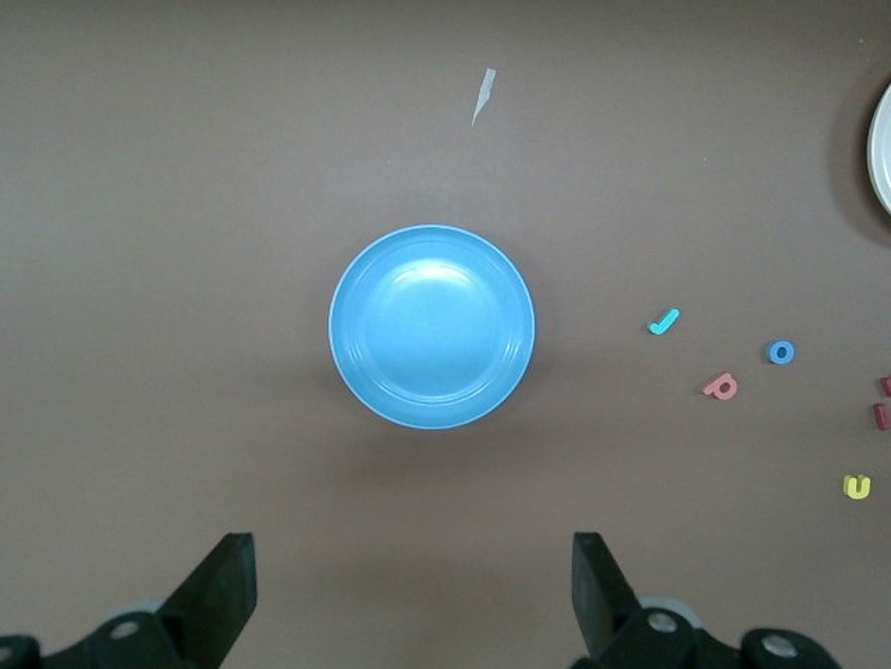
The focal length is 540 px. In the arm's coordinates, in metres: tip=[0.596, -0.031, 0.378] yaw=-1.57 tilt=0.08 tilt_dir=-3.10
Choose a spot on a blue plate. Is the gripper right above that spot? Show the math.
Blue plate: pixel (432, 321)
Going straight down, the gripper lands at: (438, 339)
Offset right in the image ≈ -0.005 m
Offset up in the image ≈ 0.019 m
Image right, in the arm's axes = (cos(yaw), sin(yaw)) = (cos(-1.57), sin(-1.57)) = (0.001, -1.000)
Image up, in the arm's axes = (-sin(yaw), cos(yaw)) = (1.000, 0.001)
Move = offset right * image right + offset up * image up = -0.005 * (0.001, -1.000) + 0.019 * (1.000, 0.001) = (0.019, 0.005) m
New position = tip + move = (0.596, -0.031) + (0.019, 0.005) = (0.615, -0.026) m
Length of the move = sqrt(0.019^2 + 0.005^2) = 0.01965 m
Lined up (within 0.02 m)? 0.01965 < 0.02, so yes
